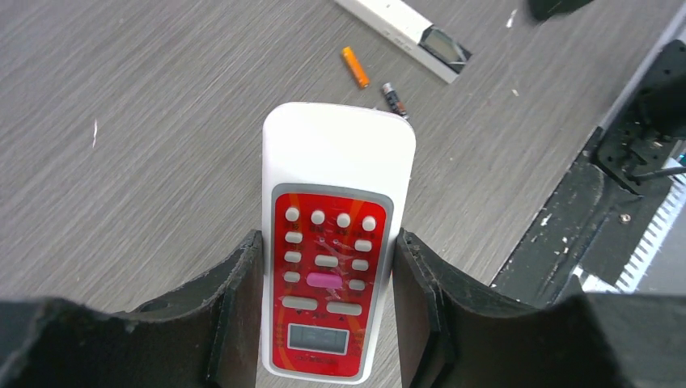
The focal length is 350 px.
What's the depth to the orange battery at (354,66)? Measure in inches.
13.7

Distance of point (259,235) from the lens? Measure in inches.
5.3

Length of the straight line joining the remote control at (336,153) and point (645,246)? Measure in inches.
16.5

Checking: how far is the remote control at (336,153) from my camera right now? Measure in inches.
4.8

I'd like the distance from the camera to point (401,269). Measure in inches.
4.5

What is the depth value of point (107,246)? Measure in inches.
11.8

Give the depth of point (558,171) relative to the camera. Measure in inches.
14.7

